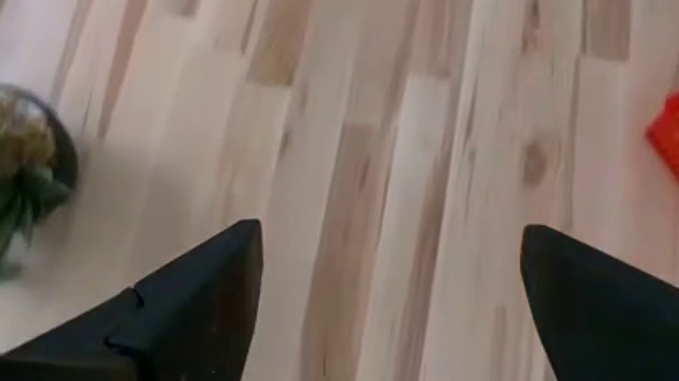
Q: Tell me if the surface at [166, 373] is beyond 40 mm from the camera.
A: yes
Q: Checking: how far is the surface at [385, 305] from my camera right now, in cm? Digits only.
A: 39.4
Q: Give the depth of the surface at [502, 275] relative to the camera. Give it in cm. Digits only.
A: 39.7
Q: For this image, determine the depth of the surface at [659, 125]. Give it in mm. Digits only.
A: 389
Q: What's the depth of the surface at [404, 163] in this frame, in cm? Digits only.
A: 41.3
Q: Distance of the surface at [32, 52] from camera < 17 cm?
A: no
